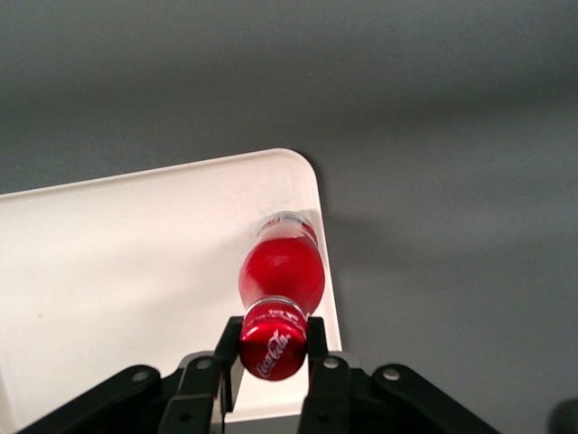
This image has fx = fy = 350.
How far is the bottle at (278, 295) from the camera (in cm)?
17.9
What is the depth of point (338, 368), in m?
0.105
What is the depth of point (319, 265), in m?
0.188
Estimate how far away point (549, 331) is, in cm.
33.1
